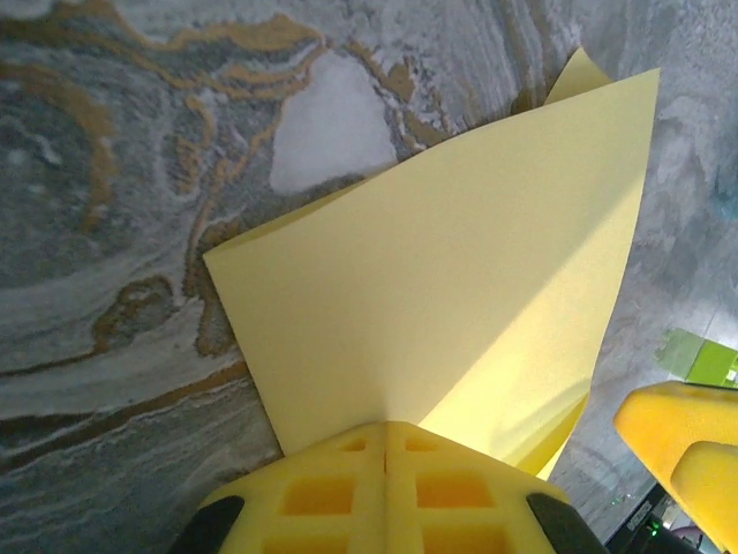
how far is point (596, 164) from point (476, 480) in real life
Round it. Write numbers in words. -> eight centimetres
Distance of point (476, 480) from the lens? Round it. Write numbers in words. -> seven centimetres
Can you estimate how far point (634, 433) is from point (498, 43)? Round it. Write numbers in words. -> fifteen centimetres
